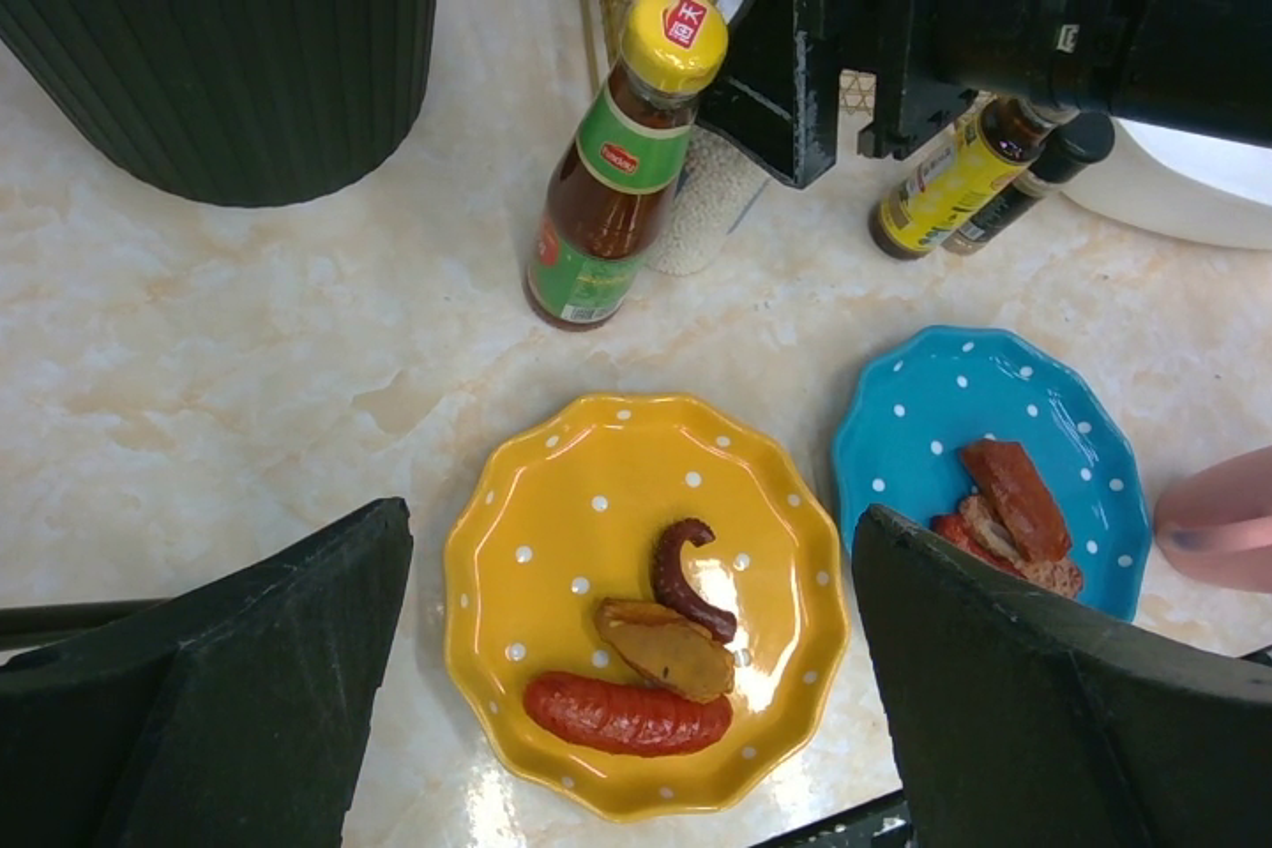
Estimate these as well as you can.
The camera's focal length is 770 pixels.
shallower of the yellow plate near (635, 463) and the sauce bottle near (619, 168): The sauce bottle.
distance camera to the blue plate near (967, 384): 17.5 inches.
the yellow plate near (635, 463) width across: 7.6 inches.
